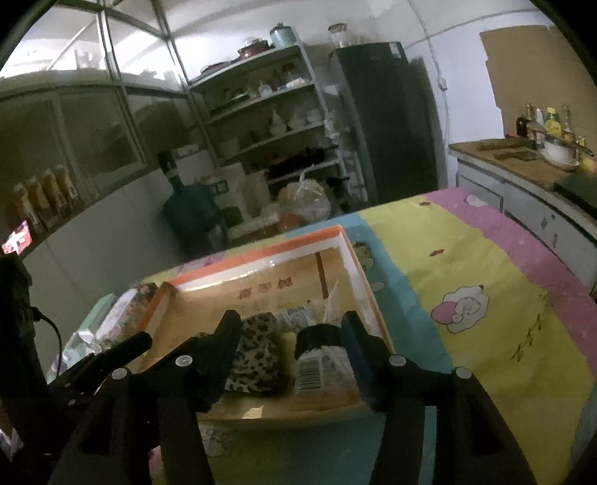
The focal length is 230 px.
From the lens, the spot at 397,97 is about 54 inches away.
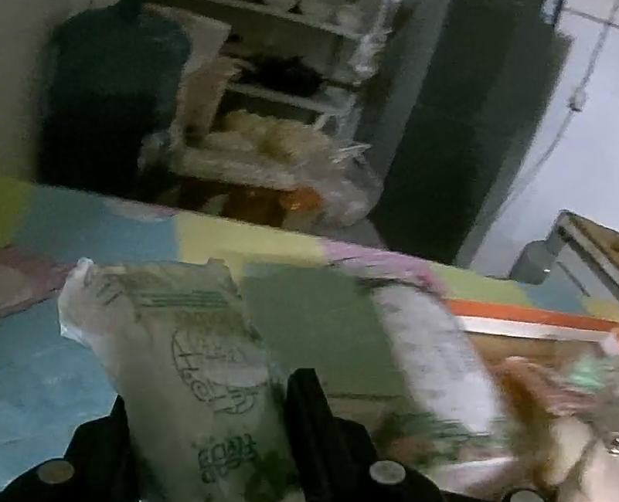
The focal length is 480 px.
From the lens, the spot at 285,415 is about 4 inches away.
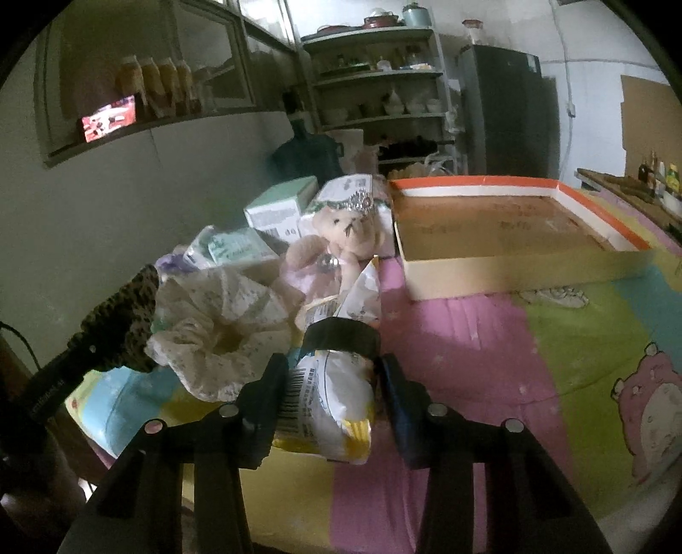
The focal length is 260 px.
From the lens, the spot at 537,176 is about 56 inches away.
